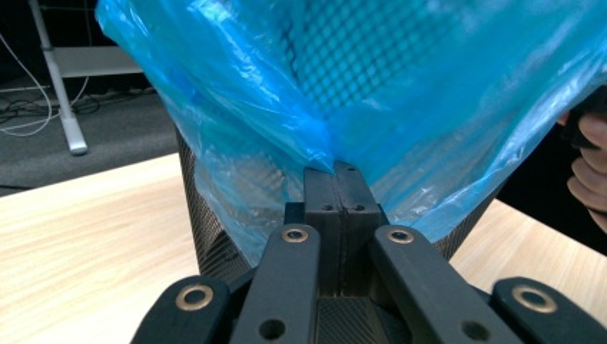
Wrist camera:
further back: the point at column 338, row 199 or the point at column 179, row 227: The point at column 179, row 227.
closer to viewer the point at column 282, row 237 vs the point at column 45, row 109: The point at column 282, row 237.
the point at column 513, row 234 ↔ the point at column 179, row 227 distance: 42.8 cm.
distance camera to the point at column 527, row 307: 6.1 cm.
the point at column 173, row 129 to the point at column 513, row 234 depth separation: 138.4 cm.
distance between the point at column 527, row 307 and the point at column 338, row 199: 5.0 cm.
Distance (the point at column 45, row 109, the point at column 173, row 129): 72.5 cm.
